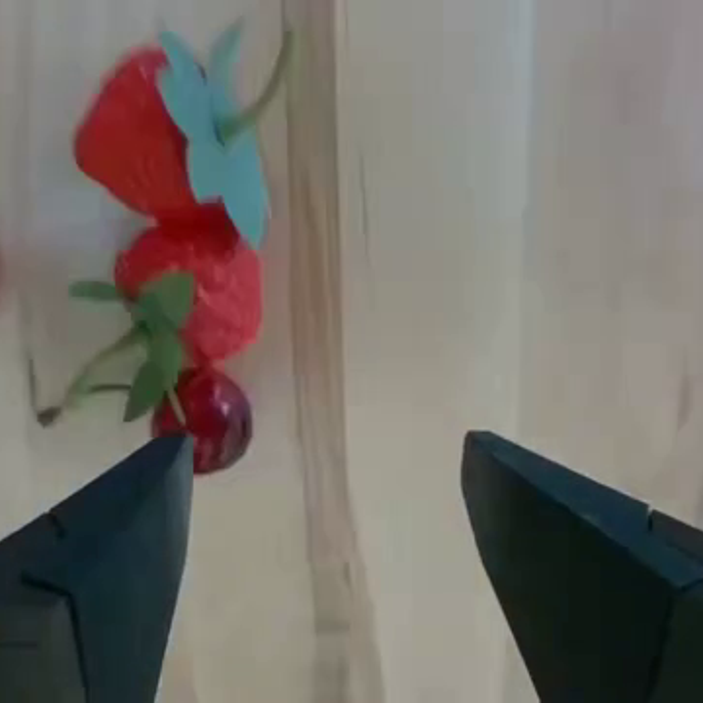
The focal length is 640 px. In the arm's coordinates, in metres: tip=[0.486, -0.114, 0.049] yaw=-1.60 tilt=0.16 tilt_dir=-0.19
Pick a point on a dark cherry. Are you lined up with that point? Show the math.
Dark cherry: at (215, 403)
Going straight down, the gripper lands at: (322, 387)
Offset right in the image ~ -0.025 m
Offset up in the image ~ 0.000 m
Image right, in the arm's axes = (cos(yaw), sin(yaw)) = (cos(-1.60), sin(-1.60)) = (-0.029, -1.000)
Image up, in the arm's axes = (-sin(yaw), cos(yaw)) = (1.000, -0.029)
Move = offset right * image right + offset up * image up = -0.025 * (-0.029, -1.000) + 0.000 * (1.000, -0.029) = (0.001, 0.025) m
Target = tip + move = (0.486, -0.114) + (0.001, 0.025) = (0.487, -0.089) m
Length of the move = sqrt(0.001**2 + 0.025**2) = 0.025 m
Lined up (within 0.02 m)? 0.025 >= 0.02, so no
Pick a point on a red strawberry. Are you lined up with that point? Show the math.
Red strawberry: at (127, 139)
Going straight down, the gripper lands at: (322, 387)
Offset right in the image ~ -0.041 m
Offset up in the image ~ 0.056 m
Image right, in the arm's axes = (cos(yaw), sin(yaw)) = (cos(-1.60), sin(-1.60)) = (-0.029, -1.000)
Image up, in the arm's axes = (-sin(yaw), cos(yaw)) = (1.000, -0.029)
Move = offset right * image right + offset up * image up = -0.041 * (-0.029, -1.000) + 0.056 * (1.000, -0.029) = (0.057, 0.039) m
Target = tip + move = (0.486, -0.114) + (0.057, 0.039) = (0.543, -0.075) m
Length of the move = sqrt(0.057**2 + 0.039**2) = 0.069 m
Lined up (within 0.02 m)? 0.069 >= 0.02, so no
